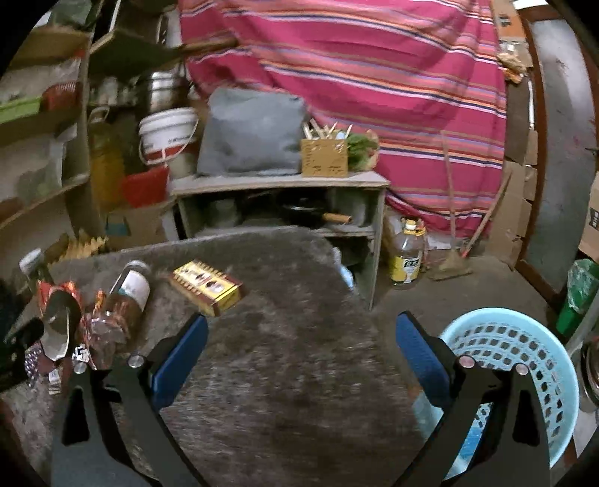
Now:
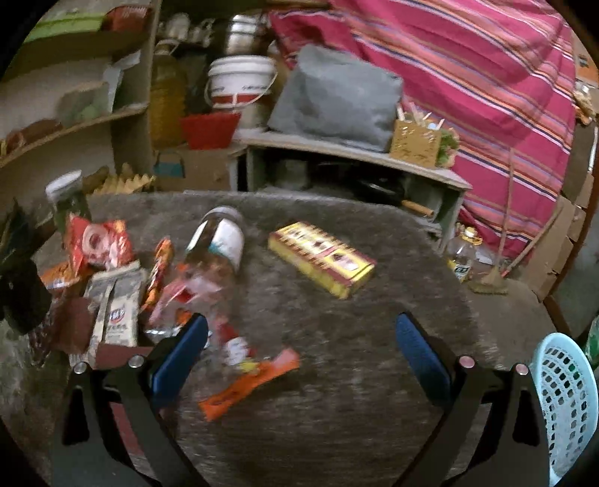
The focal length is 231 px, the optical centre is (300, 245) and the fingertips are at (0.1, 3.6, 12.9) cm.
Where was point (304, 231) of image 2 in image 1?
[193, 267]
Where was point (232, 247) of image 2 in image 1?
[136, 290]
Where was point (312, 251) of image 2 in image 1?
[192, 283]
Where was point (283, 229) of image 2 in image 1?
[178, 269]
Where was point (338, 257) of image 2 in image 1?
[211, 283]
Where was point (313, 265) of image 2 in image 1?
[192, 293]
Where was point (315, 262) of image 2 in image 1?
[192, 290]
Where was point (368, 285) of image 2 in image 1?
[239, 302]
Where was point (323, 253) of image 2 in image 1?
[200, 283]
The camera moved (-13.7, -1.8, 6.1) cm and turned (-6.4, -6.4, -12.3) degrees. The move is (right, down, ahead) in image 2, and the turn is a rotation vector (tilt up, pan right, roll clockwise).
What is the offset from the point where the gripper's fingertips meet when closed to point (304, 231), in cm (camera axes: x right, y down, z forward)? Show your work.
In image 1: (193, 267)
Lens distortion: too large to triangulate
Depth: about 29.5 cm
Right of the camera = (x - centre x) * depth / focal length = (304 - 300) * 29.5 / 231 = 0.5 cm
Down from the camera = (y - centre y) * depth / focal length = (231 - 245) * 29.5 / 231 = -1.8 cm
From the fingertips = (right, down, depth) - fingertips = (0.5, -1.8, 29.5) - (0.1, 3.6, 12.9) = (0.4, -5.4, 16.6) cm
Would closing now pinch that exact spot? no
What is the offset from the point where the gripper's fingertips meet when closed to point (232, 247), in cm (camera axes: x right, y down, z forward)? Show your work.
In image 1: (136, 290)
Lens distortion: too large to triangulate
Depth: about 22.2 cm
Right of the camera: about -6.7 cm
Down from the camera: about 0.2 cm
From the fingertips = (right, down, depth) - fingertips = (-6.7, 0.2, 22.2) - (0.1, 3.6, 12.9) = (-6.8, -3.4, 9.3) cm
Would closing now pinch that exact spot? no
